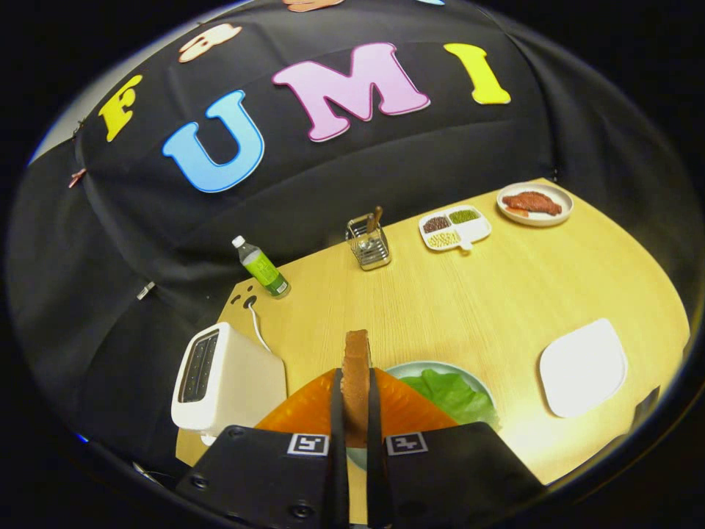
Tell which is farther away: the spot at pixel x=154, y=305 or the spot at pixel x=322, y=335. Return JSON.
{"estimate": "spot at pixel x=154, y=305"}
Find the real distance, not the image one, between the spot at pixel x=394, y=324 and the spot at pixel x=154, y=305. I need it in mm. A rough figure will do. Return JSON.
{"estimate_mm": 1026}
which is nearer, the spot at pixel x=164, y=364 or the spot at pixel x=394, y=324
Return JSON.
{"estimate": "spot at pixel x=394, y=324"}
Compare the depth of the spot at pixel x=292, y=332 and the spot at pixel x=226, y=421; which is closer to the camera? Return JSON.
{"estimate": "spot at pixel x=226, y=421"}
